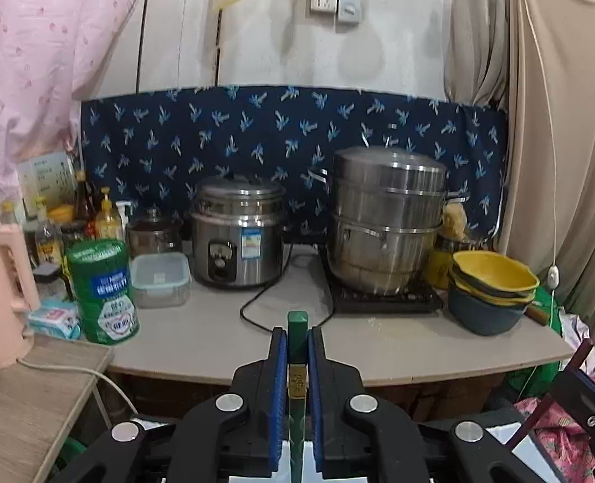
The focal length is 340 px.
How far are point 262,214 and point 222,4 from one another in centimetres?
61.7

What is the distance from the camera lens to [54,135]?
0.829 meters

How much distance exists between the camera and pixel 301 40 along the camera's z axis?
3.278 feet

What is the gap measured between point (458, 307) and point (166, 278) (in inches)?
27.35

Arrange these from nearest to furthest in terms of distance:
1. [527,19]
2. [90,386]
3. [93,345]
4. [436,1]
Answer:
[90,386], [93,345], [527,19], [436,1]

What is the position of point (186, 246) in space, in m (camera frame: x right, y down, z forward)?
(-0.345, 0.014, 1.026)

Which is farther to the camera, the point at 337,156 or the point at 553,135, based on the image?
the point at 553,135

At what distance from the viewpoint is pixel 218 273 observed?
0.809 meters

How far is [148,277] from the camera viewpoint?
73.5 centimetres

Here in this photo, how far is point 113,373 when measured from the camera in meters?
0.543

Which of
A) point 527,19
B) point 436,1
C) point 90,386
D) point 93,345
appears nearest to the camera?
point 90,386

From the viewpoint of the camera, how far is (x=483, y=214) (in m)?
0.987

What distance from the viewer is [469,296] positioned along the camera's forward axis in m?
0.704

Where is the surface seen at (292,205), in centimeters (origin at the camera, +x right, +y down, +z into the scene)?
(-1.7, -11.4, 108.8)

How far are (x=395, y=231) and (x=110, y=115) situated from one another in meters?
0.941

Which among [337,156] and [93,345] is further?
[337,156]

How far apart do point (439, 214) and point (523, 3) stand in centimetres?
82.8

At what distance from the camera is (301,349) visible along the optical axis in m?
0.112

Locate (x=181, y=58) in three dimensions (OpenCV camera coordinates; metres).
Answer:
(-0.390, -0.622, 0.989)

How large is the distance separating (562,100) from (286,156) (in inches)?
38.03

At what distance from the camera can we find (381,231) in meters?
0.713

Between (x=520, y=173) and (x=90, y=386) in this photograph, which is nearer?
(x=90, y=386)

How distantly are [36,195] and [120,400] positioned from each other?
0.619m
